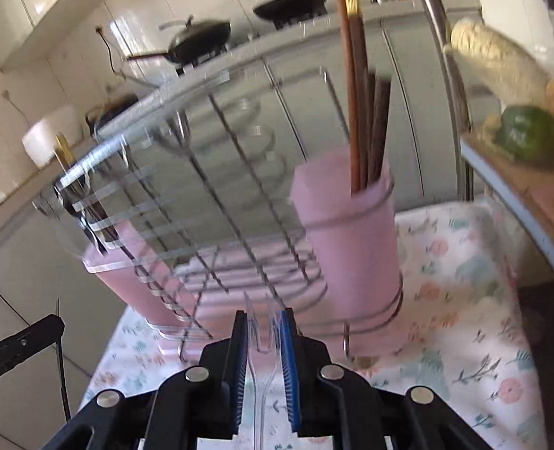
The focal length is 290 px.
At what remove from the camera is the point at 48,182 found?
77.6cm

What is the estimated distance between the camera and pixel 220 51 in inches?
42.45

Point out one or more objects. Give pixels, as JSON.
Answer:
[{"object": "clear plastic fork", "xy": [263, 350]}]

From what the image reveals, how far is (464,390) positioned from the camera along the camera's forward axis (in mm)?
165

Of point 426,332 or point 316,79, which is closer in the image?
point 426,332

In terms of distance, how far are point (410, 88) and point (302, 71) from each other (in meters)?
0.346

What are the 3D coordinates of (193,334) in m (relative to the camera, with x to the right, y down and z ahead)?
(-0.088, 0.115, 0.284)

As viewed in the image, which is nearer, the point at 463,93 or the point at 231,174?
the point at 463,93

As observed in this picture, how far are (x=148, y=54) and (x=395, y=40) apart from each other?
86.1 centimetres

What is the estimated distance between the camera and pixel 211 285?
1.091 feet

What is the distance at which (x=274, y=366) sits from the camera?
0.844ft

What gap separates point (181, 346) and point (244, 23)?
4.703 feet

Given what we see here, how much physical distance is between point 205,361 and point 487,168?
0.445 metres

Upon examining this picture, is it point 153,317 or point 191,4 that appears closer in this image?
point 153,317

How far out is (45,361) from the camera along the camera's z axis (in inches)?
23.40

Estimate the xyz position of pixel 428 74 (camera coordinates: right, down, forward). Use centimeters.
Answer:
(48.6, -48.8, 75.1)

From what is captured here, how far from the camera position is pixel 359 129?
0.156 metres

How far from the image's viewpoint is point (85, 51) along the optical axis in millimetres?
1244
